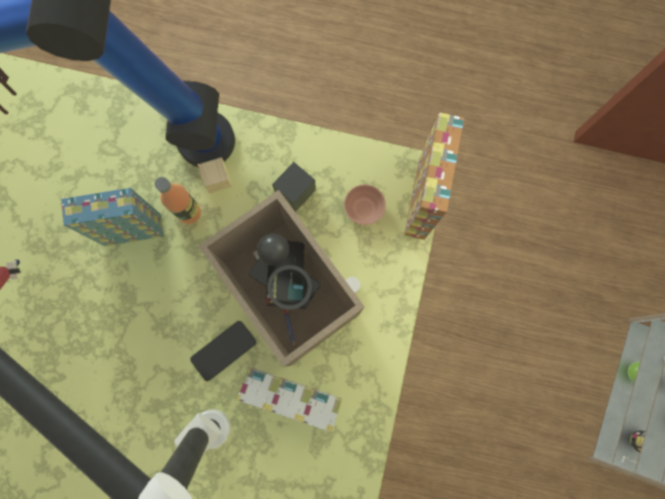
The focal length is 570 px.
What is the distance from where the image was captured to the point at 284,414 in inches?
49.27

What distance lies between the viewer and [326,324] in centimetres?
135.7

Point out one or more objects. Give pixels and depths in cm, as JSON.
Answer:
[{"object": "box", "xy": [112, 217], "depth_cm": 118.3}, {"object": "ball", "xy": [272, 249], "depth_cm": 117.0}, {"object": "block", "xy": [215, 175], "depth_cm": 136.8}]

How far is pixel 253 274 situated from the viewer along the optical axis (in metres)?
1.30

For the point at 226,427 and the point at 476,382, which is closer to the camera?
the point at 226,427

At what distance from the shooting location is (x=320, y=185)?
4.675 ft

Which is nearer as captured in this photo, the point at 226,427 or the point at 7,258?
the point at 226,427

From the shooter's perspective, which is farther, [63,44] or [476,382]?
[476,382]

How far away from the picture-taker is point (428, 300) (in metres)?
2.25

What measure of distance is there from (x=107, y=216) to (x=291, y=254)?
385mm

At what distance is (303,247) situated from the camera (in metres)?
1.26

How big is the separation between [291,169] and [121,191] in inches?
14.87

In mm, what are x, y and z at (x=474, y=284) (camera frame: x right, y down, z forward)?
(564, 139, 2266)

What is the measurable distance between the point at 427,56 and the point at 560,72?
577 mm

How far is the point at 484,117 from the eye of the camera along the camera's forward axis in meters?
2.40

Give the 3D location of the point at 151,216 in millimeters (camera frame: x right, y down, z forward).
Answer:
(-413, -76, 1322)

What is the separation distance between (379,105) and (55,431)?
1.92 metres

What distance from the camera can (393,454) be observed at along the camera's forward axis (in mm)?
2143
